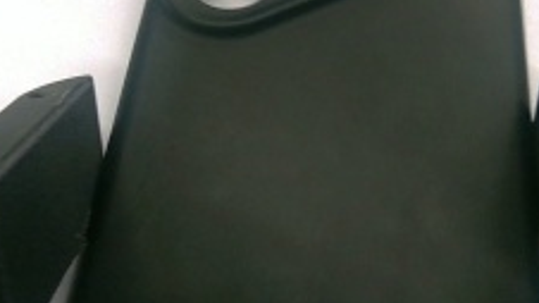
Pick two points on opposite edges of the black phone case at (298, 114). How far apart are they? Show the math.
Real size: about 6.9 cm
Edge pixels: (118, 114), (528, 114)
Size in pixels = 528 - 118 = 410 px
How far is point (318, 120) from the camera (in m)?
0.087
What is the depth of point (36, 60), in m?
0.109
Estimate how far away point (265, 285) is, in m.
0.074
